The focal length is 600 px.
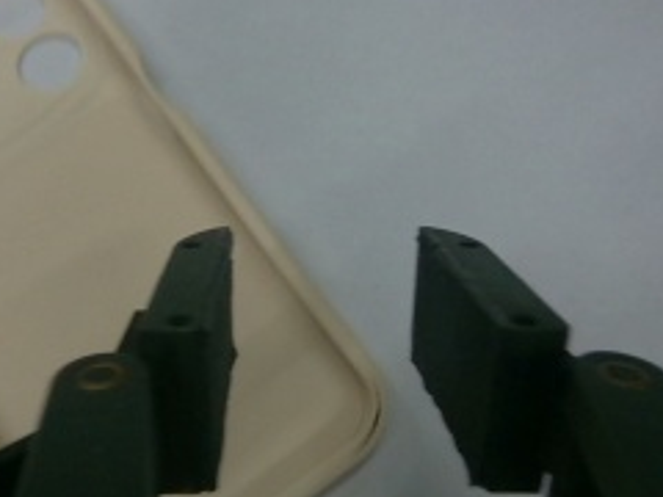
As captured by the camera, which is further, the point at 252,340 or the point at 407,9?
the point at 407,9

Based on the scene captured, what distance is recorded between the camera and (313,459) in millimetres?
139

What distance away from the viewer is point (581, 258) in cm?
15.7

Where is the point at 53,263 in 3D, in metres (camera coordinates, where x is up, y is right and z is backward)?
(-0.004, -0.070, -0.145)

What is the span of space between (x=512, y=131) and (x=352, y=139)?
0.142 feet

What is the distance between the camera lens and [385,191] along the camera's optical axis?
0.518ft

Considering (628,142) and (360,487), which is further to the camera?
(628,142)

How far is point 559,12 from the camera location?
17.6cm

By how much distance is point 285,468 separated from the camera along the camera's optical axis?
13.7cm

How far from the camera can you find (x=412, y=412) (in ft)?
0.472

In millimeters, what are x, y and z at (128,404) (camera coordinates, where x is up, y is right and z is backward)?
(-17, -22, -62)

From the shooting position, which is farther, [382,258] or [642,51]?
[642,51]

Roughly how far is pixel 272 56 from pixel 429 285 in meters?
0.096

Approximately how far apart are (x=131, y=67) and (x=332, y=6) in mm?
60

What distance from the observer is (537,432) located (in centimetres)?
7.8

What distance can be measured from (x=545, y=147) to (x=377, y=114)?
0.046 m

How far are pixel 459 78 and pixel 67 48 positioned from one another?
11.0 cm

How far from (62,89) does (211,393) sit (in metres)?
0.119

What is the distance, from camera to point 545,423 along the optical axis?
78mm

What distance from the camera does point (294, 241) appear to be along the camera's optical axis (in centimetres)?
15.3

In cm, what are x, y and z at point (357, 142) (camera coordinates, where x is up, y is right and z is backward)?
(2.8, 0.7, -16.1)
